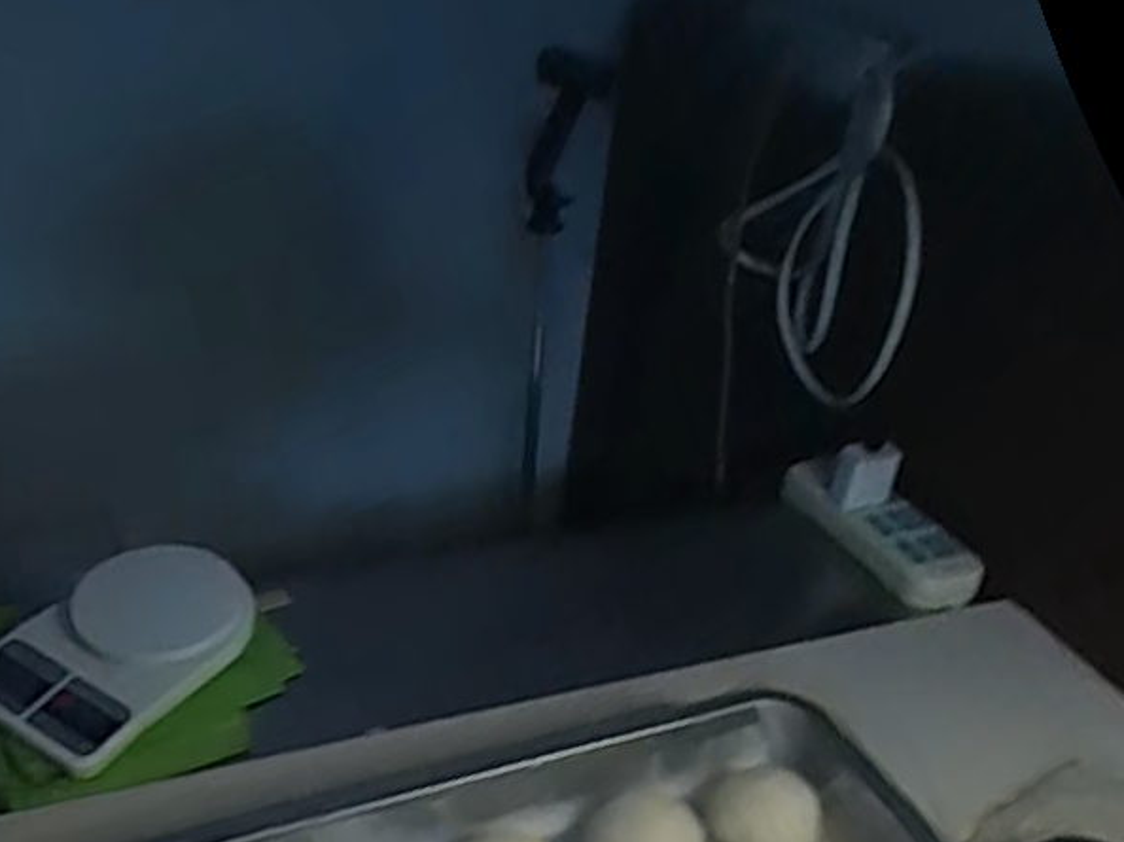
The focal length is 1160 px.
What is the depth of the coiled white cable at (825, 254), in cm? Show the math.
Edge pixels: (858, 77), (867, 398)
Physical size: about 29.5 cm
Size in the image = sqrt((867 - 858)^2 + (398 - 77)^2) = 321 px
Depth = focal length * physical size / size in the image = 1160 * 29.5 / 321 = 106.6 cm
